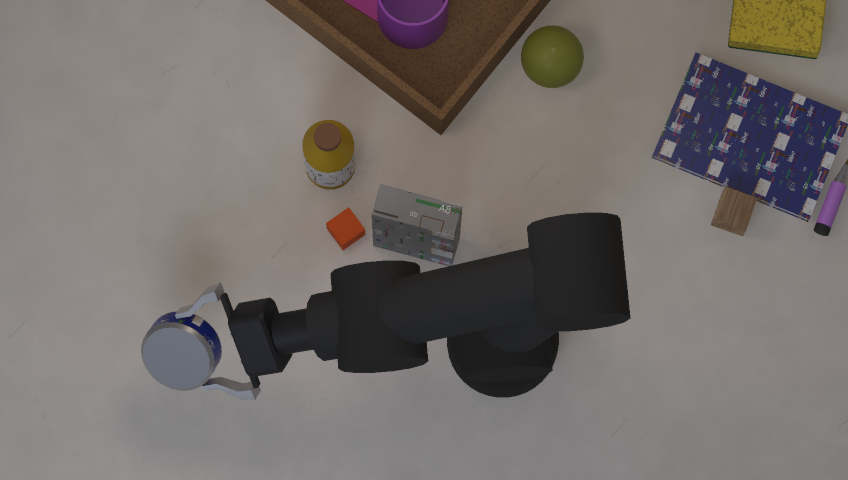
3D dist the box seen at (416, 225) to the can seen at (181, 351) - 1.0 ft
camera range to the bottle - 12.3 ft
the can width, estimated - 0.3 ft
real distance the marker seen at (832, 202) to the bottle seen at (329, 154) - 1.9 ft
